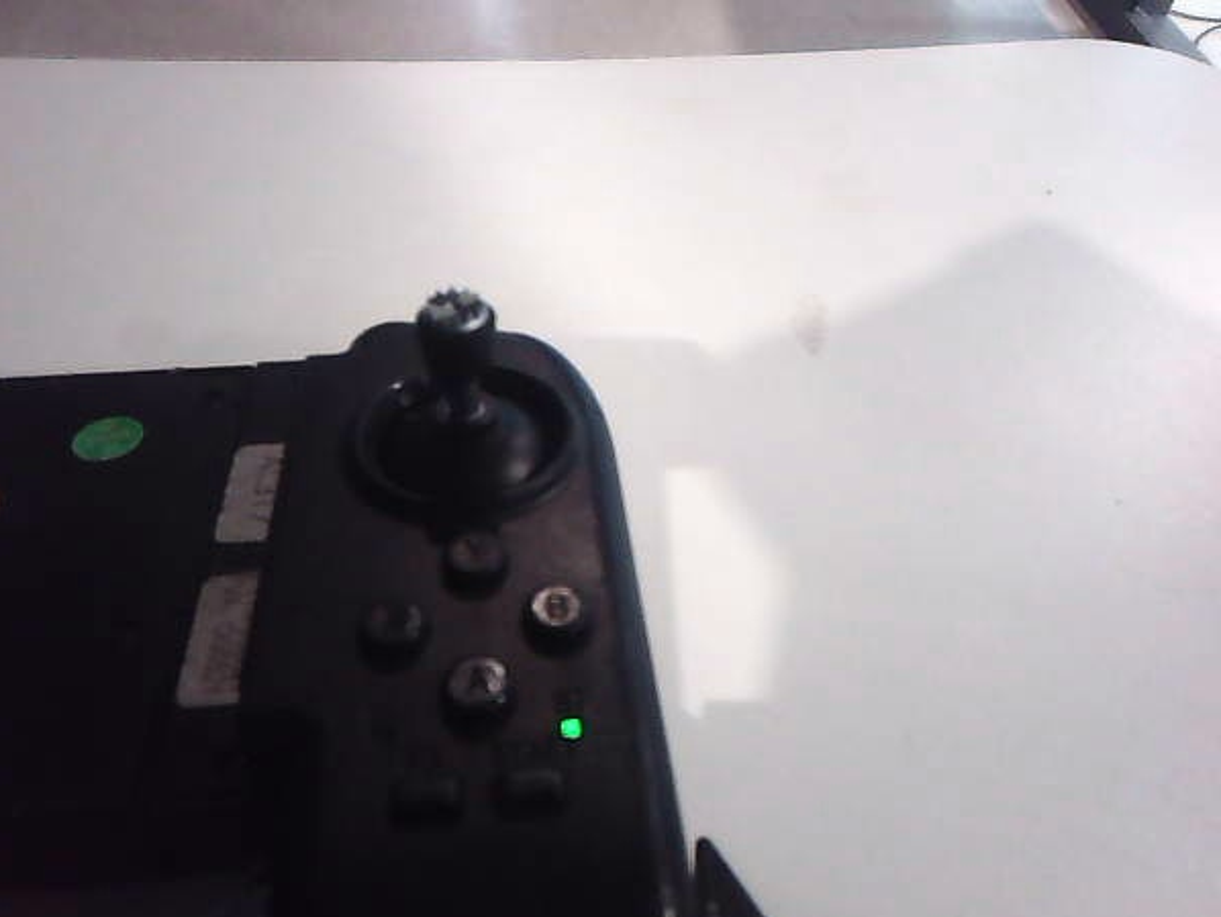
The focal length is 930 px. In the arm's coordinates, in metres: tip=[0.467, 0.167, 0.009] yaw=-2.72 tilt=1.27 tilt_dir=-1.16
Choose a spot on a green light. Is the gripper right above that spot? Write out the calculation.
Green light: pixel (568, 728)
Where the gripper would land: (492, 848)
Gap right in the image ≈ 0.006 m
Gap up in the image ≈ 0.007 m
Image right, in the arm's axes = (cos(yaw), sin(yaw)) = (cos(-2.72), sin(-2.72)) = (-0.912, -0.409)
Image up, in the arm's axes = (-sin(yaw), cos(yaw)) = (0.409, -0.912)
Move = gap right · image right + gap up · image up = 0.006 · (-0.912, -0.409) + 0.007 · (0.409, -0.912) = (-0.003, -0.009) m
Goal = tip + move = (0.467, 0.167) + (-0.003, -0.009) = (0.464, 0.158) m
Length of the move = √((-0.003)² + (-0.009)²) = 0.009 m
Lined up (within 0.02 m)? 0.009 < 0.02, so yes
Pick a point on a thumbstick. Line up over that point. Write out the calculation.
Thumbstick: pixel (456, 338)
Where the gripper would land: (492, 848)
Gap right in the image ≈ -0.007 m
Gap up in the image ≈ 0.048 m
Image right, in the arm's axes = (cos(yaw), sin(yaw)) = (cos(-2.72), sin(-2.72)) = (-0.912, -0.409)
Image up, in the arm's axes = (-sin(yaw), cos(yaw)) = (0.409, -0.912)
Move = gap right · image right + gap up · image up = -0.007 · (-0.912, -0.409) + 0.048 · (0.409, -0.912) = (0.026, -0.041) m
Goal = tip + move = (0.467, 0.167) + (0.026, -0.041) = (0.493, 0.126) m
Length of the move = √(0.026² + (-0.041)²) = 0.049 m
Lined up before the move (within 0.02 m)? 0.049 ≥ 0.02, so no
